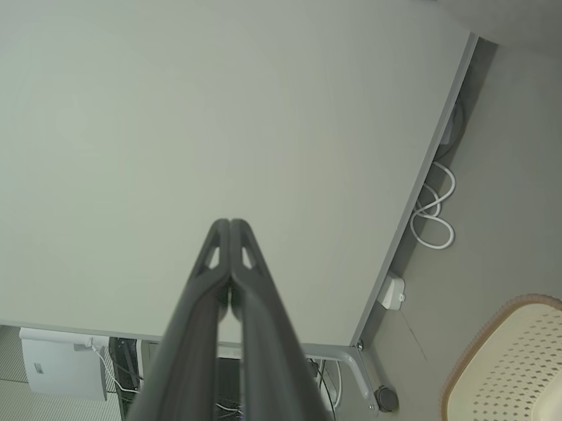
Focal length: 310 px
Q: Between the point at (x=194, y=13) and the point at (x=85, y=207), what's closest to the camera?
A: the point at (x=194, y=13)
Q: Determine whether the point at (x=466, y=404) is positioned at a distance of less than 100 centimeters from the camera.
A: yes
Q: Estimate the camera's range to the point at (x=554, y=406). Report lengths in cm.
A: 48.2 centimeters
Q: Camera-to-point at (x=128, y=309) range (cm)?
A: 83.8 centimeters
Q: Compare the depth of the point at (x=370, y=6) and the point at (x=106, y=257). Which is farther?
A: the point at (x=106, y=257)
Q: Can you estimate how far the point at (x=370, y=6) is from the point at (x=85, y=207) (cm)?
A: 72.8 centimeters
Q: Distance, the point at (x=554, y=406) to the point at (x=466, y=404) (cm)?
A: 12.0 centimeters
